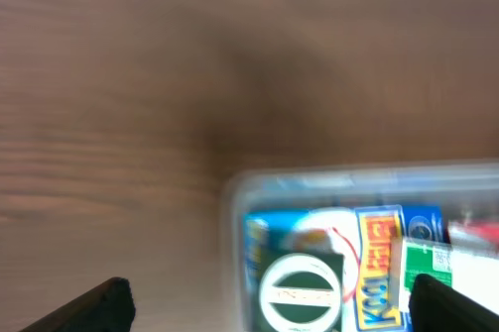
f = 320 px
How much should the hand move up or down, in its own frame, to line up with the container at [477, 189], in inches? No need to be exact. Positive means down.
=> 3
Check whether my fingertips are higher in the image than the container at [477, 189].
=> no
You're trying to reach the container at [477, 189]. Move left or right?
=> right
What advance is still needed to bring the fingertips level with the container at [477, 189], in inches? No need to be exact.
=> 8
